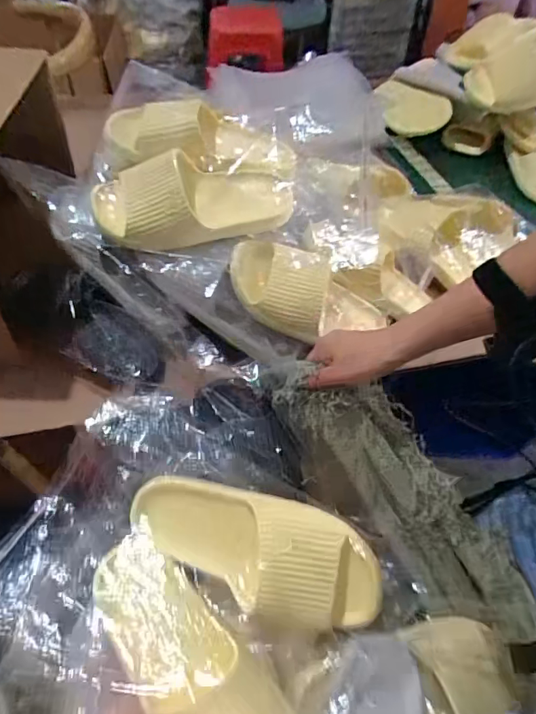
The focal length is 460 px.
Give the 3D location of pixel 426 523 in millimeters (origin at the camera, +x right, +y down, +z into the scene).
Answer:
(169, 182, 498)

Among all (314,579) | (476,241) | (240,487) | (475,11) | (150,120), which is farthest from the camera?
(475,11)

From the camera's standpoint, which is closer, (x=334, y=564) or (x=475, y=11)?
(x=334, y=564)

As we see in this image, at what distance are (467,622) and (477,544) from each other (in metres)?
0.082

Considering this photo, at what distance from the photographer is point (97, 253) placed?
605 millimetres

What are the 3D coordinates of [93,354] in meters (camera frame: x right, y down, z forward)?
(-0.240, -0.001, 0.610)

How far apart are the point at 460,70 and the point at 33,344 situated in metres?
1.110

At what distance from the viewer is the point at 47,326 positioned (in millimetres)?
619

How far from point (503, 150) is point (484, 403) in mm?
803

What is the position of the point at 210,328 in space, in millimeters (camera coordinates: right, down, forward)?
(-82, -36, 630)

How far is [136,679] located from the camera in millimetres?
351

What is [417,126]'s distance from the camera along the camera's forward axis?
1137 mm

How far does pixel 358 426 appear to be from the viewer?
0.493m

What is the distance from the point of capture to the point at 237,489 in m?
0.463

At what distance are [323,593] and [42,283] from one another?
20.94 inches

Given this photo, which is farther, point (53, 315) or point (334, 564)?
point (53, 315)

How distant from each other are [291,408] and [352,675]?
26.7 cm

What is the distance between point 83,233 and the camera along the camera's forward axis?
0.593m

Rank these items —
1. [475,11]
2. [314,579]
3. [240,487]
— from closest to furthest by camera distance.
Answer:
[314,579]
[240,487]
[475,11]

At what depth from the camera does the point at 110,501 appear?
0.470 m

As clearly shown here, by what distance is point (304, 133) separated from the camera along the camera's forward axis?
2.000ft

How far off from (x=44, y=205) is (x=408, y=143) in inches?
34.35
